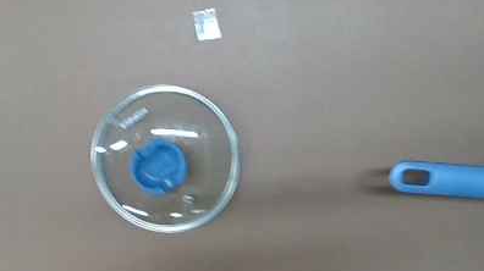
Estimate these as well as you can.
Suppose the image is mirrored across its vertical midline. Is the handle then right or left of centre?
Left.
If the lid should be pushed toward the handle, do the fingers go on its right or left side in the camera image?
Left.
